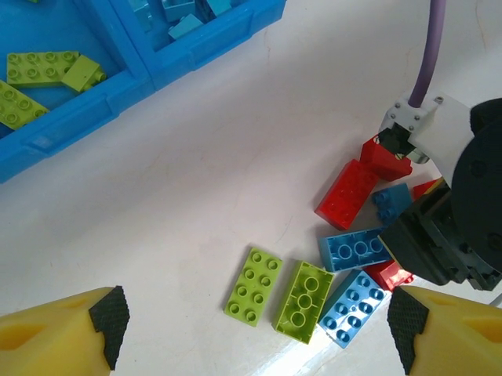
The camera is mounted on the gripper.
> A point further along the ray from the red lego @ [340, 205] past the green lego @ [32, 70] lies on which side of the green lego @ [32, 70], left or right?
Left
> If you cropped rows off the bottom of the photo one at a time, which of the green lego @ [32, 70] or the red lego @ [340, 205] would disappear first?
The red lego
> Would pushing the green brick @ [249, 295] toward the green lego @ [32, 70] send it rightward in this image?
No
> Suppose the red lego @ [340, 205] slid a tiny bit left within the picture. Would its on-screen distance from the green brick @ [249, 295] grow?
No
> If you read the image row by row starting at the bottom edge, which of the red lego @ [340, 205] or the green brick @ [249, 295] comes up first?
The green brick
